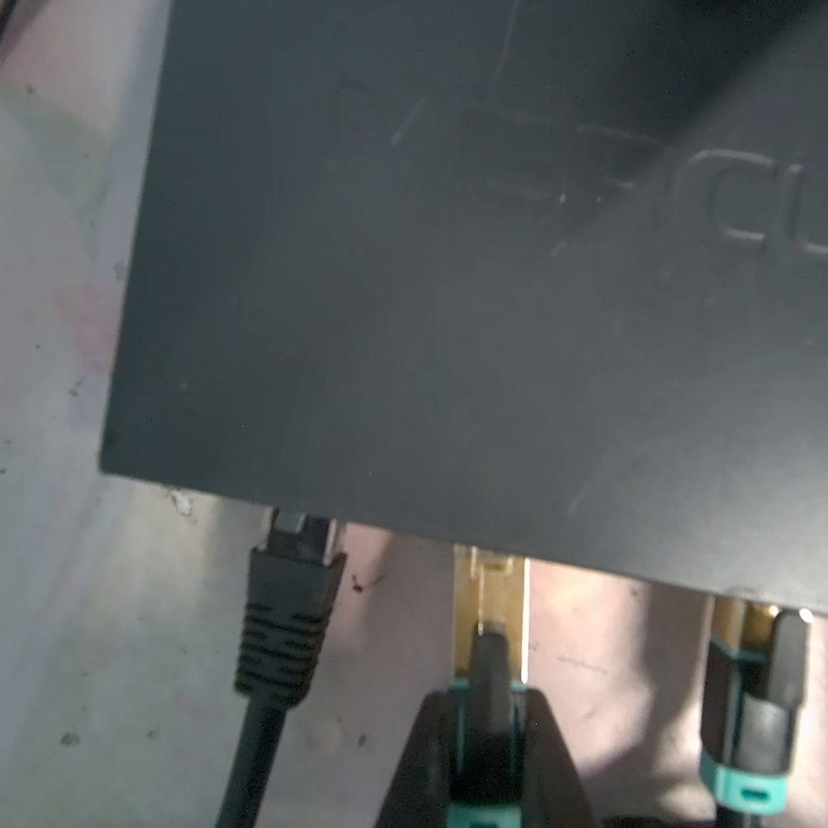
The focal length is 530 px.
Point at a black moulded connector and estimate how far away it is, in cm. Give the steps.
Pixel: (290, 609)
Edges: (235, 670), (312, 681)
Size in pixels = √((312 − 235)² + (681 − 670)²) = 78 px
Physical size ≈ 1.2 cm
Distance from the camera = focal length × physical size ÷ size in pixels = 530 × 1.2 ÷ 78 = 8.2 cm
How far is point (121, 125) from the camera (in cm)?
9.9
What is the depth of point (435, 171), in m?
0.078
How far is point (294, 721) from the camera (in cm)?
10.0
